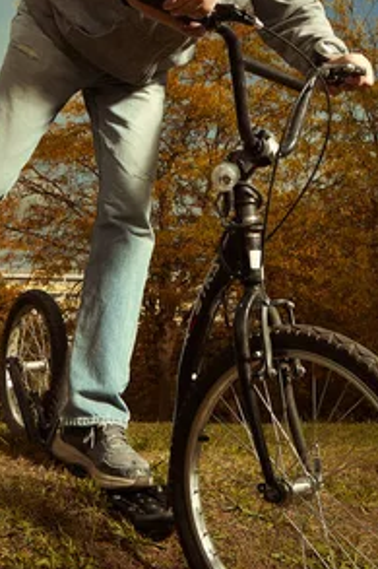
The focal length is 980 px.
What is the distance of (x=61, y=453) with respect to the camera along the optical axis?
12.1 feet

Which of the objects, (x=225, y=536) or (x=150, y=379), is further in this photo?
(x=150, y=379)

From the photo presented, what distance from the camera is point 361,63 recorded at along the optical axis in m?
3.26

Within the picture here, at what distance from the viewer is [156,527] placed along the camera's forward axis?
10.6 ft

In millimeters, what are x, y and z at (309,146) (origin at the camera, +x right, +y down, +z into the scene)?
(1636, -1871, 13305)

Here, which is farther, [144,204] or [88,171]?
[88,171]

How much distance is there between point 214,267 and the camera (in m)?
3.01

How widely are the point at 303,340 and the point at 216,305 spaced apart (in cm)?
46

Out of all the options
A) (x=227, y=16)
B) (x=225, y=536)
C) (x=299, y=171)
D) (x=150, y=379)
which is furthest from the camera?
(x=150, y=379)

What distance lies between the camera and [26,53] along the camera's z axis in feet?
11.1

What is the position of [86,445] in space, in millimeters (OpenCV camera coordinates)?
(-363, 562, 3540)

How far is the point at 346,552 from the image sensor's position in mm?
2883

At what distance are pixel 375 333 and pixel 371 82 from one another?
11971mm

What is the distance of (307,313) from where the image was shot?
1530 centimetres

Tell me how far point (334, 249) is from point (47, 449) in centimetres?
1012

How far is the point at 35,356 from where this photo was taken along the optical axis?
4.54 meters

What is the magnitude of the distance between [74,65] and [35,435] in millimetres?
1630

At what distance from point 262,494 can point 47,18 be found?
176 centimetres

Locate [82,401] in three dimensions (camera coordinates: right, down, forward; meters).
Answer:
(-0.38, 0.41, 3.54)

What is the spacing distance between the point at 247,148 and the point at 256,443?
0.85 m

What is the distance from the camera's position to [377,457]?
2765 mm

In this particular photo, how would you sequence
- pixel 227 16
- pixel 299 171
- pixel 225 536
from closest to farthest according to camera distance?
pixel 227 16
pixel 225 536
pixel 299 171

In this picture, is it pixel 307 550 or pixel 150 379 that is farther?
pixel 150 379
